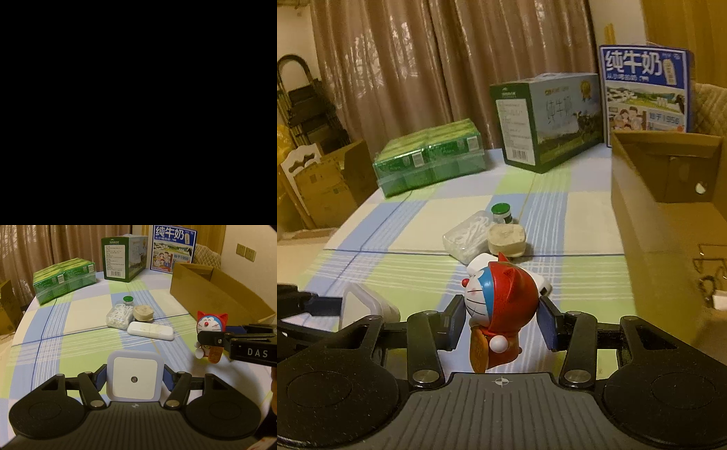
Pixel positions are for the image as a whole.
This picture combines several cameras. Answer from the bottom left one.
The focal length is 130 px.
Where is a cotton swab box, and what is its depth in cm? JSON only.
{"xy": [119, 317], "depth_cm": 32.0}
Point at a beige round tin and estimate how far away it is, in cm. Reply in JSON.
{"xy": [143, 312], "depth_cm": 31.9}
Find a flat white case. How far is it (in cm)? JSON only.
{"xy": [150, 333], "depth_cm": 30.0}
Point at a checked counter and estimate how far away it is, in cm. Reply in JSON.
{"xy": [52, 349], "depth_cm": 26.8}
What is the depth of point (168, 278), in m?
0.59
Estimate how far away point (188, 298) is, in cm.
36.8
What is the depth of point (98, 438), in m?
0.04
